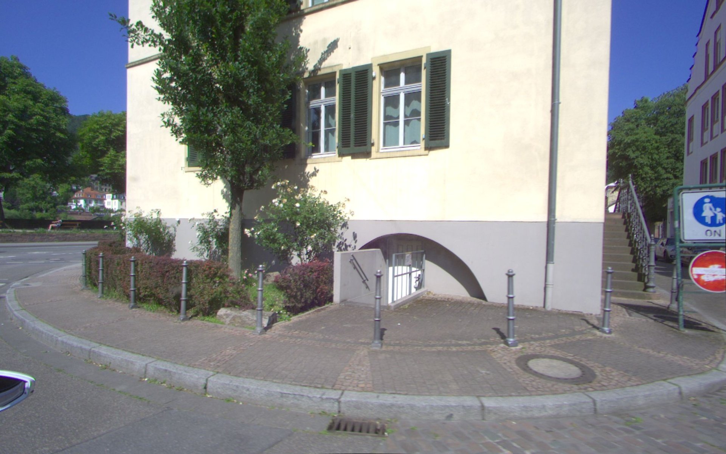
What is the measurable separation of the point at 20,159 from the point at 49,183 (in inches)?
106

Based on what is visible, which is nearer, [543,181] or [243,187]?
[543,181]

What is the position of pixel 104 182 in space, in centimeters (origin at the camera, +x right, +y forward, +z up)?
(-3070, 4394, 580)

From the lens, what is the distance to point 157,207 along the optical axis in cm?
1172

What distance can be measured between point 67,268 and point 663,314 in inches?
722

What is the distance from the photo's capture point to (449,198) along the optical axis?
292 inches

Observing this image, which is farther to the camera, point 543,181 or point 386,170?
point 386,170

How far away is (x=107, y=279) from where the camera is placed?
809 cm

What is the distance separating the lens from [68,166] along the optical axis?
34.4 meters

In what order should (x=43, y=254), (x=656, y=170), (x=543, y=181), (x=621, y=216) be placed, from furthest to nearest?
(x=656, y=170) → (x=43, y=254) → (x=621, y=216) → (x=543, y=181)

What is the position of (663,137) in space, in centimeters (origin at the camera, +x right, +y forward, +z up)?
(3397, 4197, 1046)

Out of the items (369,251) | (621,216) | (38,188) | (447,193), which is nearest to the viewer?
(447,193)

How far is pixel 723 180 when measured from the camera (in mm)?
22767

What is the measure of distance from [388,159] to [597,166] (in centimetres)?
384

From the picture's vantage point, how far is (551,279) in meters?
6.48

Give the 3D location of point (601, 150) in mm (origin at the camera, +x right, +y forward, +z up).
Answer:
(3996, 6240, 1349)

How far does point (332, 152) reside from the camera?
8887 millimetres

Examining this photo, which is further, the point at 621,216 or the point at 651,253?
the point at 621,216

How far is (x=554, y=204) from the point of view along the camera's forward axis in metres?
6.44

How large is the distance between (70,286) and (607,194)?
11840 millimetres

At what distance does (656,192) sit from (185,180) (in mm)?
50986

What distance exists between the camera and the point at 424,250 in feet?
26.5

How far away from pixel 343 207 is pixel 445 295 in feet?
9.34
